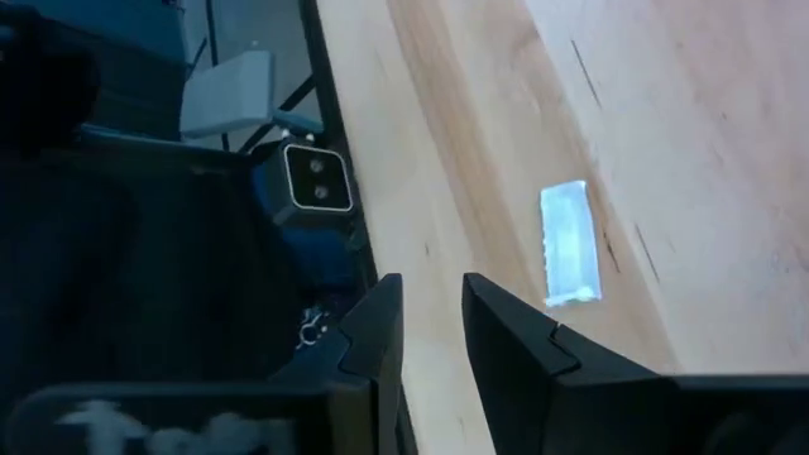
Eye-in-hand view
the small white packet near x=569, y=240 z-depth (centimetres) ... 18.1
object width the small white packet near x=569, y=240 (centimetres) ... 2.1
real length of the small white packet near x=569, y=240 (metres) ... 0.051
